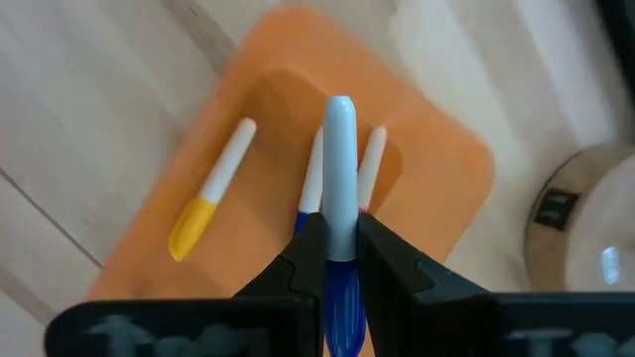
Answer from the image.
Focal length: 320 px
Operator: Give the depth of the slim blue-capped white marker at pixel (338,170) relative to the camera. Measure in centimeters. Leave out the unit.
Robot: 10.5
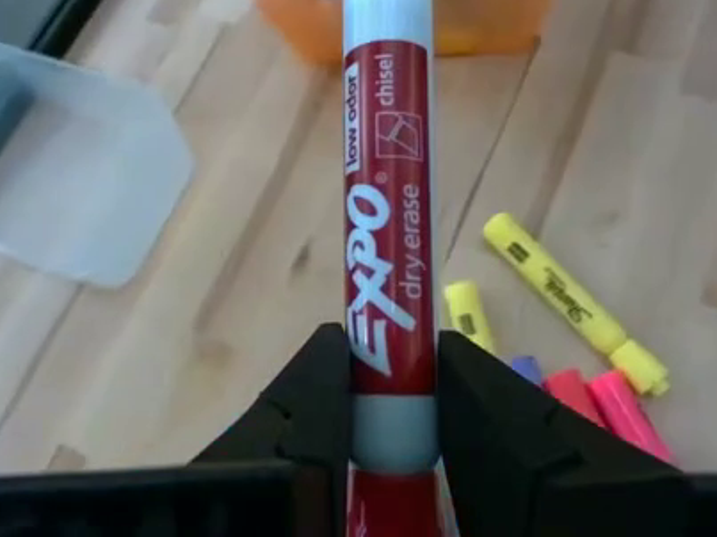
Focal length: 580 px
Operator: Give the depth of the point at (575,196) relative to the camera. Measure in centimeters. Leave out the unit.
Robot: 34.7
